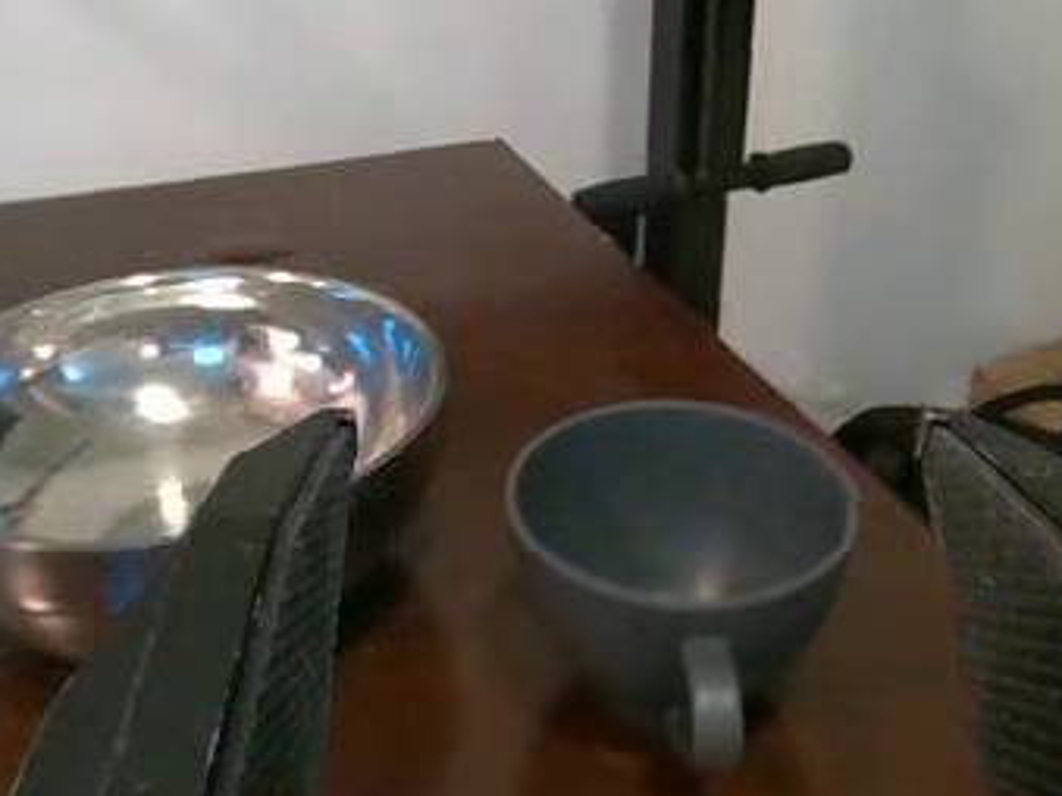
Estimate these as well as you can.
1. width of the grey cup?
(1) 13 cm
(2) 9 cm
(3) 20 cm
(2) 9 cm
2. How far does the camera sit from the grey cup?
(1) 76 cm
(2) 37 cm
(2) 37 cm
